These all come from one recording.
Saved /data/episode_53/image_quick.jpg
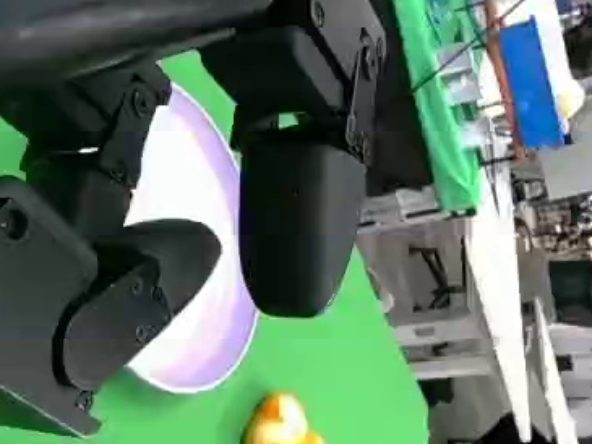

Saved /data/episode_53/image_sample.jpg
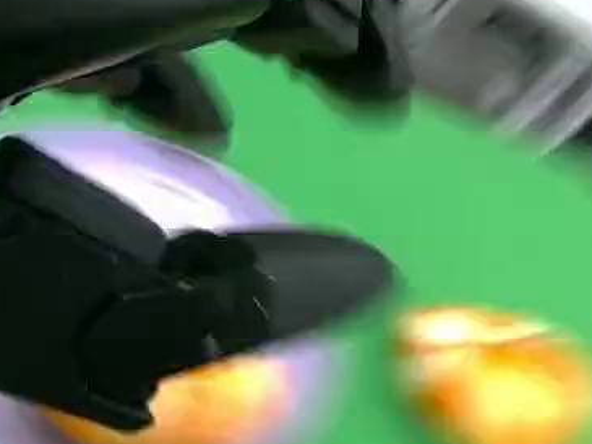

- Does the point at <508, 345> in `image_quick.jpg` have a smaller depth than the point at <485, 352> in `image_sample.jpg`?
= No.
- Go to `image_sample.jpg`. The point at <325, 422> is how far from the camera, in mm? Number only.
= 317
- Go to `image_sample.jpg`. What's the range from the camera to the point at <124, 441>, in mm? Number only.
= 246
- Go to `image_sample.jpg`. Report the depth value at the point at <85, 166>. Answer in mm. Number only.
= 338
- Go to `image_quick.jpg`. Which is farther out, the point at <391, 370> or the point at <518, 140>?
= point at <518, 140>
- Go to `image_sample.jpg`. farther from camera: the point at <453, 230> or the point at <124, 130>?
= point at <453, 230>
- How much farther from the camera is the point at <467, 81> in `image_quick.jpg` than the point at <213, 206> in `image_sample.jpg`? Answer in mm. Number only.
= 716
